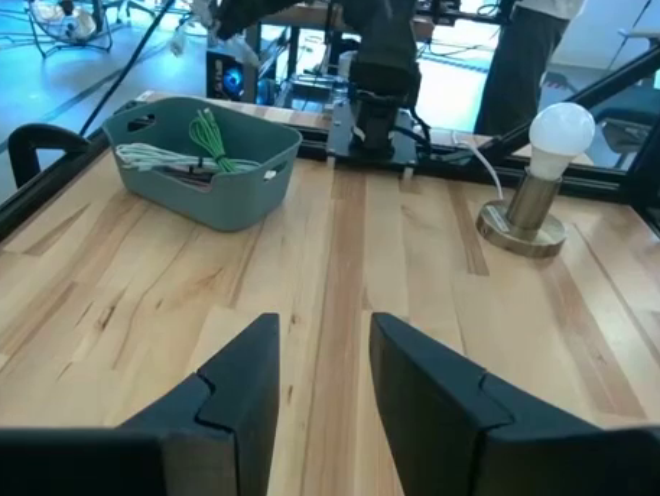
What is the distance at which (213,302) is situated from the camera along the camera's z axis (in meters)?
0.407

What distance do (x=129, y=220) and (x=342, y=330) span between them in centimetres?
26.5

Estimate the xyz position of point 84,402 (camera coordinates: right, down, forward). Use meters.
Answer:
(-0.171, 0.108, 0.308)

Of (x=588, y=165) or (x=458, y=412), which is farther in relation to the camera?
(x=588, y=165)

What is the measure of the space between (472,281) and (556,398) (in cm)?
14.0

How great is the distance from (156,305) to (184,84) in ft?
10.241

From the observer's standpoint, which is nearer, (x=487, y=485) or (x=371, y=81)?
(x=487, y=485)

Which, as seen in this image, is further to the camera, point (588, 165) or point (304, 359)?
point (588, 165)

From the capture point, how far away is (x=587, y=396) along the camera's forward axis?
0.382 meters

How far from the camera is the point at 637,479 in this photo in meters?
0.038

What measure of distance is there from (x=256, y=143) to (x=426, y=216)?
22.3 centimetres

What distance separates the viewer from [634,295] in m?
0.504

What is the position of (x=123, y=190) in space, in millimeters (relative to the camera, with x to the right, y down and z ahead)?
(-247, -69, 539)

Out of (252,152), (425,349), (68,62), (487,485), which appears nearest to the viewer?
(487,485)

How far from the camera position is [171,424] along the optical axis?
2.23 inches

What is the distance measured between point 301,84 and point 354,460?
8.746 ft

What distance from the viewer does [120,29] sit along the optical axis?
4101mm

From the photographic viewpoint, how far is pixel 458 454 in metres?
0.066

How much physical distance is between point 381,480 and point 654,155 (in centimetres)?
56.5

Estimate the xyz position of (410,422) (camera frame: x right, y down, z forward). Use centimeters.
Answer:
(1.4, 3.0, 8.2)

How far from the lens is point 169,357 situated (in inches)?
13.82

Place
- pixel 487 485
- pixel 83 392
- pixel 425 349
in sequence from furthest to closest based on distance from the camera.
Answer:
pixel 83 392, pixel 425 349, pixel 487 485

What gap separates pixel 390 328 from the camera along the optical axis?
0.097 m
